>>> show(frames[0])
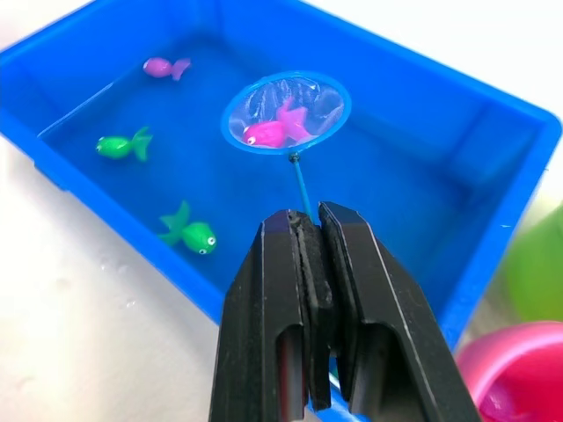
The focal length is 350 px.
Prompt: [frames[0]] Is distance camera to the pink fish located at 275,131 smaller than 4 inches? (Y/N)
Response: N

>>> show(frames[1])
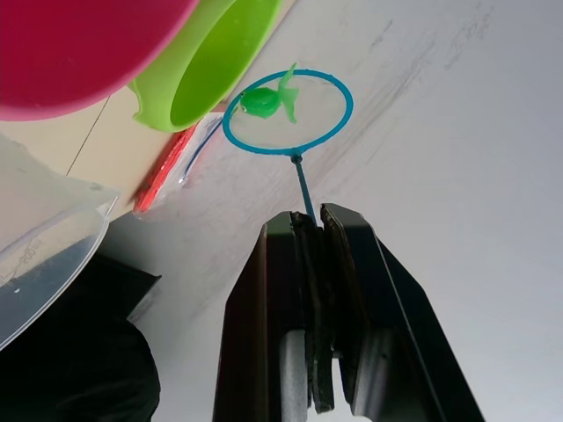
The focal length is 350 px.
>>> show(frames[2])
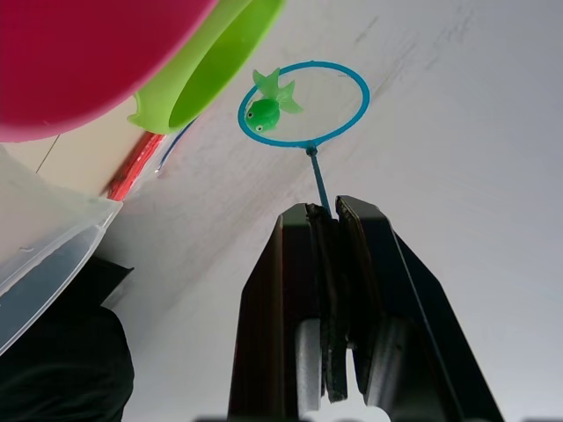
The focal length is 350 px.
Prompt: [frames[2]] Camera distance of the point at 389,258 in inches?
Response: 2.6 inches

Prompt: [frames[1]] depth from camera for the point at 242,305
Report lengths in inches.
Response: 2.5 inches

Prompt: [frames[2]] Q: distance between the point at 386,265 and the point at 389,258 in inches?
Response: 0.1 inches

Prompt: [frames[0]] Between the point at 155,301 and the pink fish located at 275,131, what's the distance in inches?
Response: 5.0 inches

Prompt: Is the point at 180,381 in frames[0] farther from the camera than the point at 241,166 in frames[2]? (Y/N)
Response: N

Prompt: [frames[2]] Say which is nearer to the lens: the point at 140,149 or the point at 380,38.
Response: the point at 140,149

